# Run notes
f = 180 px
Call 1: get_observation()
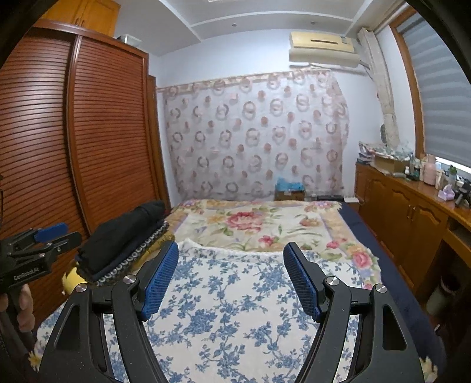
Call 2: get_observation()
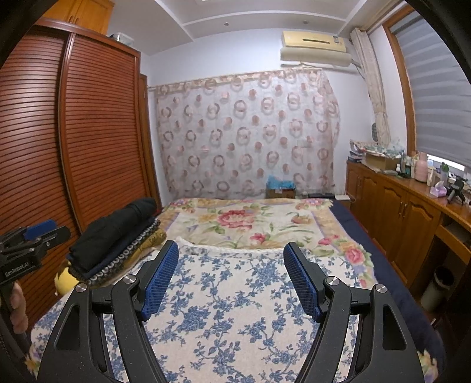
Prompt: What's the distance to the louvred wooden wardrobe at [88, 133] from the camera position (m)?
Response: approximately 0.73 m

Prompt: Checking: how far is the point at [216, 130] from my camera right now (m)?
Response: approximately 2.04 m

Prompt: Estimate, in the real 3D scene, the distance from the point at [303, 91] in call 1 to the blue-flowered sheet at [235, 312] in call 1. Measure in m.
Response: approximately 2.14 m

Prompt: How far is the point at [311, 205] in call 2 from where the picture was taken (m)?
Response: approximately 1.32 m

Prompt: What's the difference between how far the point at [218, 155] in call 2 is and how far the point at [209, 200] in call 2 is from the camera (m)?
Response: approximately 0.55 m

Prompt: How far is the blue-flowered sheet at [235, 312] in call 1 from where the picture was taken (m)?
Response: approximately 0.29 m

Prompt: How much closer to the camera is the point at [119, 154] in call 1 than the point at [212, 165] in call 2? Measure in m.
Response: 1.21 m

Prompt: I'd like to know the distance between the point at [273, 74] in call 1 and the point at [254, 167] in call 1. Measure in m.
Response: approximately 1.16 m

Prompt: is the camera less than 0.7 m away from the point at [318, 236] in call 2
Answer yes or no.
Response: no

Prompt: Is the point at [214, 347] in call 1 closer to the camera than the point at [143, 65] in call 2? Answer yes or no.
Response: yes

